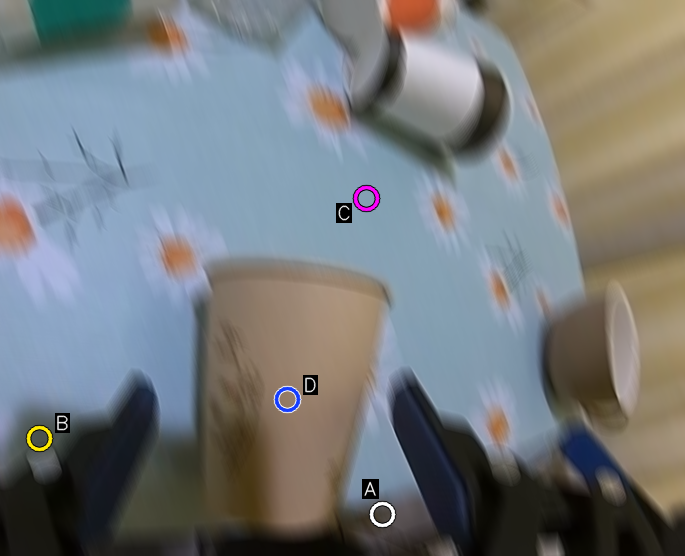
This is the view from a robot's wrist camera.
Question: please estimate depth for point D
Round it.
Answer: about 0.12 m

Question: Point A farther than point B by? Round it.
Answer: about 0.50 m

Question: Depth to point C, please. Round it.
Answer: about 0.23 m

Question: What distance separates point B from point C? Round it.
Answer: about 0.20 m

